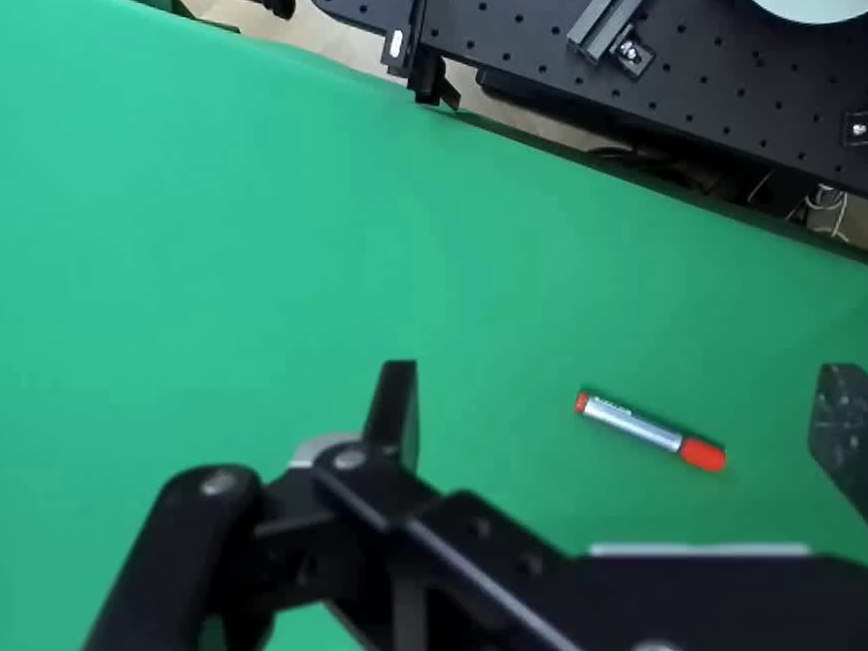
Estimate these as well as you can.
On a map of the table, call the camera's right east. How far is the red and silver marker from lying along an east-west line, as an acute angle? 21 deg.
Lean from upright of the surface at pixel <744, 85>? 88 deg.
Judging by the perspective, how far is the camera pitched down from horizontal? 75 deg.
